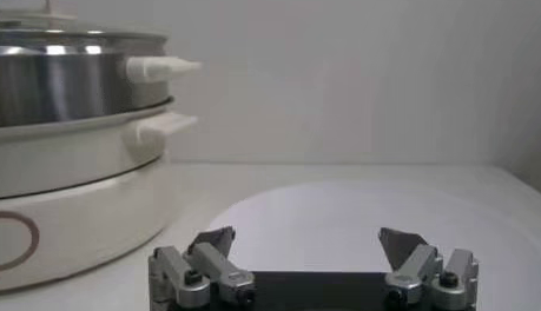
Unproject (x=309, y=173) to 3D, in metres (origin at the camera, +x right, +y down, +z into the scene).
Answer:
(0.067, 0.031, 0.667)

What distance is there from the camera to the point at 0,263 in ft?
1.111

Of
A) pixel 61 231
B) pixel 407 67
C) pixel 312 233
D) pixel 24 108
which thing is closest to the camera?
pixel 24 108

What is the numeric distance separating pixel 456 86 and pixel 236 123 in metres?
0.395

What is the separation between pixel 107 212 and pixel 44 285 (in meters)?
0.083

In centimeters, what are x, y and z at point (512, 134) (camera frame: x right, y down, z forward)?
(42.9, -3.7, 66.8)

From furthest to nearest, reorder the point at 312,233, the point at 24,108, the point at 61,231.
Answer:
the point at 312,233 → the point at 61,231 → the point at 24,108

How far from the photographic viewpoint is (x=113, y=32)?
35.2 centimetres

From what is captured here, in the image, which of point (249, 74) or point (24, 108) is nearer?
point (24, 108)

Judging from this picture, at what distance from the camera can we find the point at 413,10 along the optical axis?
2.068 feet

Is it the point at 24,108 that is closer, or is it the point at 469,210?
the point at 24,108

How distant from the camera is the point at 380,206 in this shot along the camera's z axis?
47.6 centimetres

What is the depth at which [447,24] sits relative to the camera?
0.629 meters

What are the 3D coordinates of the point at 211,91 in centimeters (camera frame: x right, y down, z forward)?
(-10.6, -11.7, 71.5)

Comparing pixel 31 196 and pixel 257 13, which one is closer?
pixel 31 196

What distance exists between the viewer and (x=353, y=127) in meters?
0.698

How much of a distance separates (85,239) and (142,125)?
0.116 metres

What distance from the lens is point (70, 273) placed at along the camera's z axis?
1.212 ft

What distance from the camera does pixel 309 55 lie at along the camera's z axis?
0.674 metres

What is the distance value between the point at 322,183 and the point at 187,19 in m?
0.385

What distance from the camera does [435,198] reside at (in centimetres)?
48.1

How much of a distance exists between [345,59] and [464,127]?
0.244 meters

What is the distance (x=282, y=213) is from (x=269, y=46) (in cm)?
34.0
